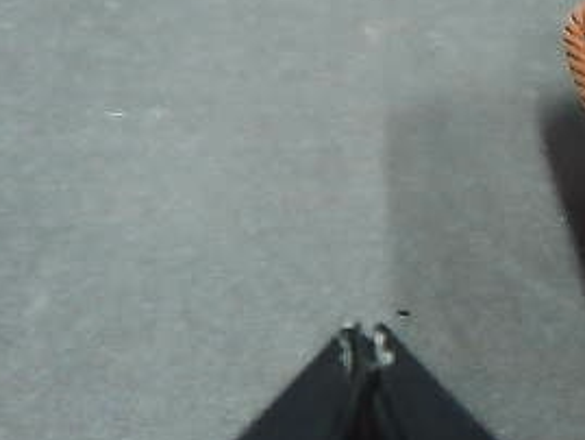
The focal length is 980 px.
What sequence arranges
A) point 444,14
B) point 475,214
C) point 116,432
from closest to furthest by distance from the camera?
1. point 116,432
2. point 475,214
3. point 444,14

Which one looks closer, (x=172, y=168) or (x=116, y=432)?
(x=116, y=432)

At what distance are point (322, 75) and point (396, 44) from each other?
0.137ft

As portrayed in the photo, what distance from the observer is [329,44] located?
0.44 metres

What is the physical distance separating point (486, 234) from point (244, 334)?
0.09 metres

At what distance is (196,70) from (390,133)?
0.317 feet

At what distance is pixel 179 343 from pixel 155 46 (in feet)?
0.61

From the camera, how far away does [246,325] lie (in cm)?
30.4

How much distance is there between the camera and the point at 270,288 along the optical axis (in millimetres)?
317

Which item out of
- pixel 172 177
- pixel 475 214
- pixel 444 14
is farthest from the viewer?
pixel 444 14

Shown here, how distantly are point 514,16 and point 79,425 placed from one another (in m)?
0.28

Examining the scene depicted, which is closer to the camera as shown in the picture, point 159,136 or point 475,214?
point 475,214

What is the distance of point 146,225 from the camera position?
345 millimetres

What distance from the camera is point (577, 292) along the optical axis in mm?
306

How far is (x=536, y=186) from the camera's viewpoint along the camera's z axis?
350 millimetres

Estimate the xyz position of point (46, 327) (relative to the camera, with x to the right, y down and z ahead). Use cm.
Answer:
(-7.4, 3.2, 30.9)

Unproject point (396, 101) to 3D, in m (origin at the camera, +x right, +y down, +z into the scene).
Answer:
(0.043, -0.049, 0.400)

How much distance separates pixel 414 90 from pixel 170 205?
0.12m

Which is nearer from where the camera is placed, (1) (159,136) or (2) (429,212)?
(2) (429,212)

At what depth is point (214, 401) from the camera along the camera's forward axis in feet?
0.92

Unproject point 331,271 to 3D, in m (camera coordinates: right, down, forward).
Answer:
(0.013, 0.017, 0.322)

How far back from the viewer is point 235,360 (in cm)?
29.3

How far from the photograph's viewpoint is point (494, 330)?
29.6 cm
